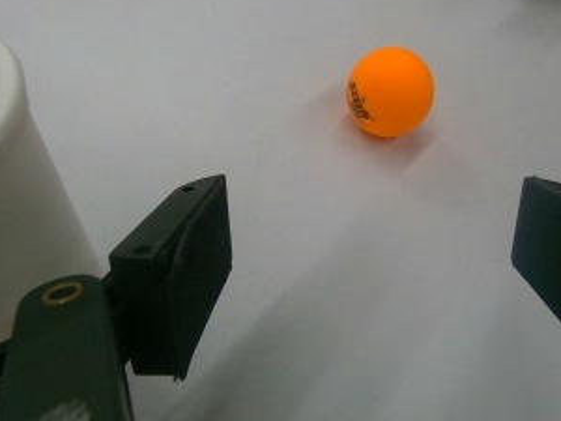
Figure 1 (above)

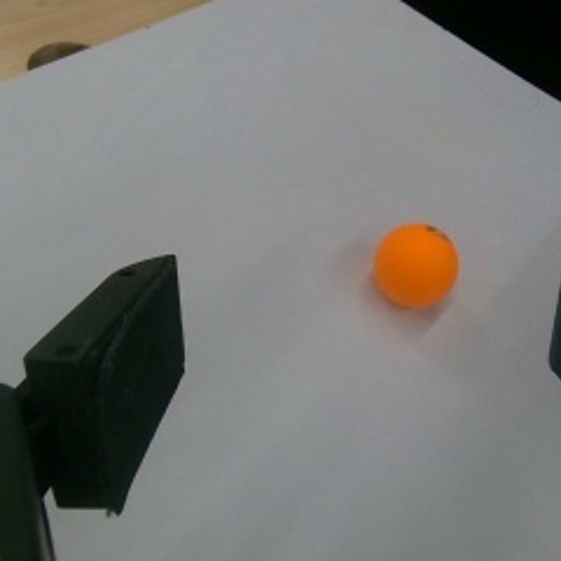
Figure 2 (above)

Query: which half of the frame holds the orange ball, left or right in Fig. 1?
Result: Right.
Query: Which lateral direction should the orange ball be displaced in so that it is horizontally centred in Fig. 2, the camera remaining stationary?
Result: Left.
